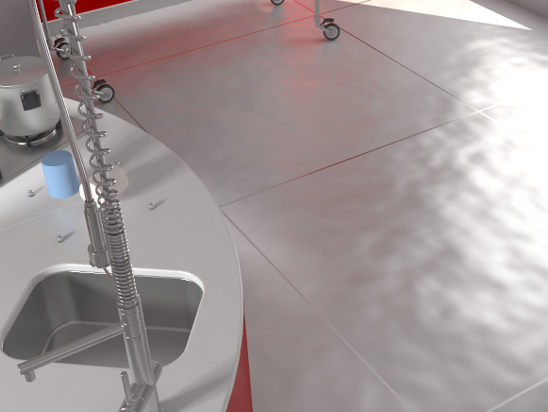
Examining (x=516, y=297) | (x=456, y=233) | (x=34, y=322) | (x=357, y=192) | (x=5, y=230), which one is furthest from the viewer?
(x=357, y=192)

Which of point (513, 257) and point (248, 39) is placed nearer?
point (513, 257)

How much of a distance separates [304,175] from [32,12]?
8.52ft

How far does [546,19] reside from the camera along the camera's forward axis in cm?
515

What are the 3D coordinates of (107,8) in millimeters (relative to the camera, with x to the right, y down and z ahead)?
(-1047, -1240, 5328)

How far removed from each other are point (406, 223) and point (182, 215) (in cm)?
160

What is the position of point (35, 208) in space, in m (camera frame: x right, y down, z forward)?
(-0.62, 0.01, 2.19)

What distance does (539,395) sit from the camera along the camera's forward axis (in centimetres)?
274

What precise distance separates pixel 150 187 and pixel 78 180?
208mm

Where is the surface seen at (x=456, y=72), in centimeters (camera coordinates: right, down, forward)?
(100, -73, 462)

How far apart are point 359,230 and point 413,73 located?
1466mm

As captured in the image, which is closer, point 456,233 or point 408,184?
point 456,233

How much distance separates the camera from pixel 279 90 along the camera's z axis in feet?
14.9

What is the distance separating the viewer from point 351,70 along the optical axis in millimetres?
4693

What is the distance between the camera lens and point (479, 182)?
3.75 m

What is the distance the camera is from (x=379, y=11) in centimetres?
534

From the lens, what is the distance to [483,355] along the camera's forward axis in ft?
9.49

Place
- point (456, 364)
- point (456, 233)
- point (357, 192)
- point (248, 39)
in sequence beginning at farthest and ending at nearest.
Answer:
point (248, 39)
point (357, 192)
point (456, 233)
point (456, 364)

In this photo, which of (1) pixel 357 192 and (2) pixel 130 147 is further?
(1) pixel 357 192

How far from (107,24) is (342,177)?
89.8 inches

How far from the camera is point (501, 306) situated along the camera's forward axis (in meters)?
3.09

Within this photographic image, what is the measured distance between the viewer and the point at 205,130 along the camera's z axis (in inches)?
166

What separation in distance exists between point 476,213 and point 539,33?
1.90 m
